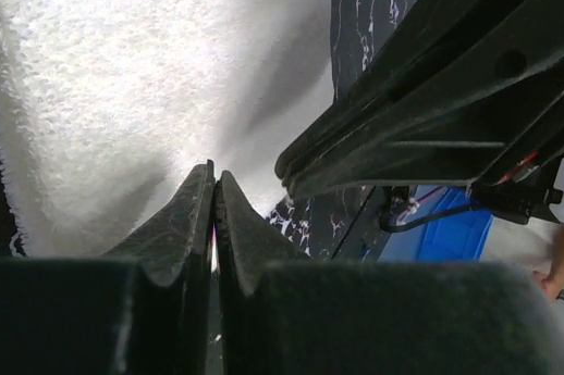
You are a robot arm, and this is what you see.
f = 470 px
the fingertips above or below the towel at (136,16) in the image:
below
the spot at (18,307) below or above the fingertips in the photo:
below
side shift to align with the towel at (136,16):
left 2.3 centimetres
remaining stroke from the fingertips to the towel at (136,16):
3.2 centimetres
